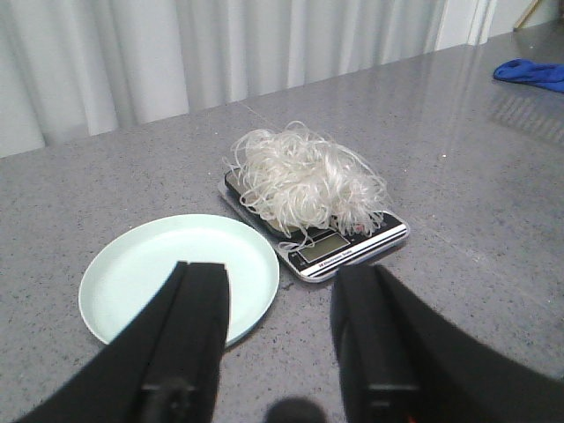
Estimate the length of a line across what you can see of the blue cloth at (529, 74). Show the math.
Actual size ≈ 5.4 cm
Edges: (527, 85), (532, 61)
Apparent size = √((532 − 527)² + (85 − 61)²) = 25 px
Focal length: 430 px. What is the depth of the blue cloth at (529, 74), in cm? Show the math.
Depth = focal length × actual size ÷ apparent size = 430 × 5.4 ÷ 25 = 92.9 cm
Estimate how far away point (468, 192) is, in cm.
57.0
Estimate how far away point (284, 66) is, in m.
0.86
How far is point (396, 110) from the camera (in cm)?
78.4
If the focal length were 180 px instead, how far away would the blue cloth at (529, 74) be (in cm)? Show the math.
Depth = focal length × actual size ÷ apparent size = 180 × 5.4 ÷ 25 = 38.9 cm
